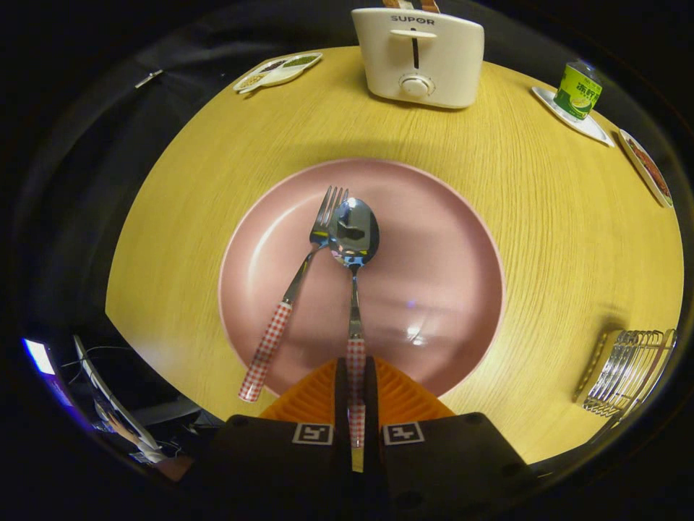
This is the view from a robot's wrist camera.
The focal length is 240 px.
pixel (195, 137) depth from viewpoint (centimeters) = 31.7
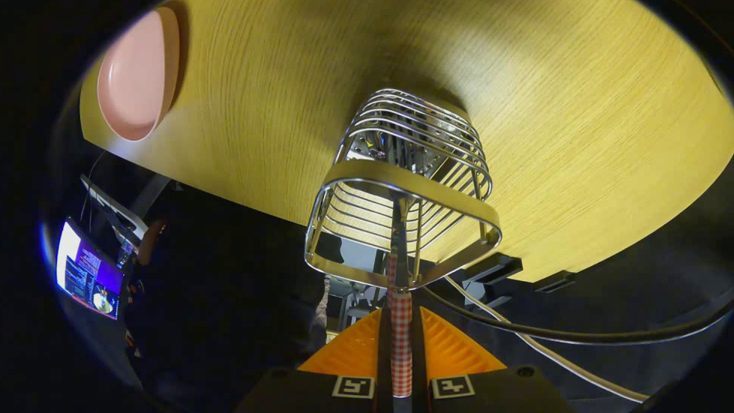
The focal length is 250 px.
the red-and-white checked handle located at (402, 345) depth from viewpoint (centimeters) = 10.5
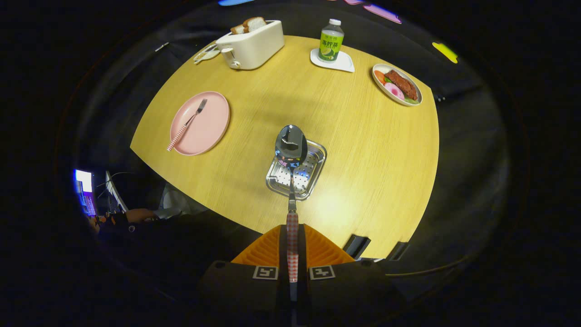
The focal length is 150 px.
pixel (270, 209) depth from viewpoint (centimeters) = 31.9
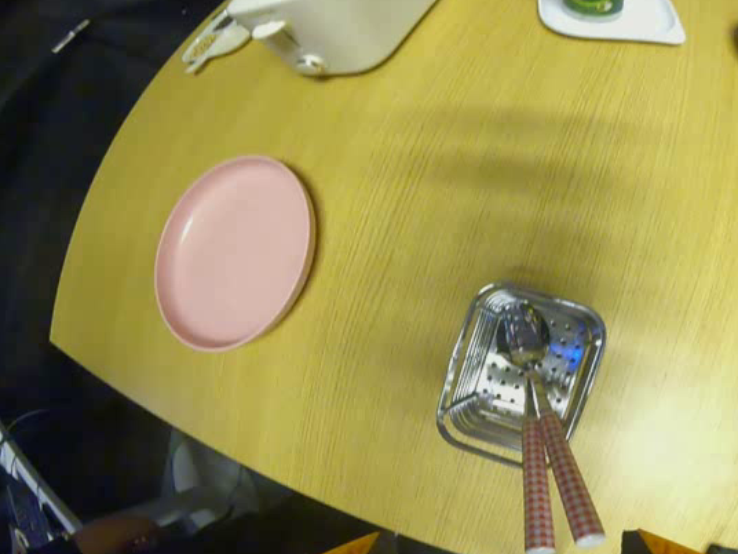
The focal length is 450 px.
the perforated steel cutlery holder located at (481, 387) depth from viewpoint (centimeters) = 29.5
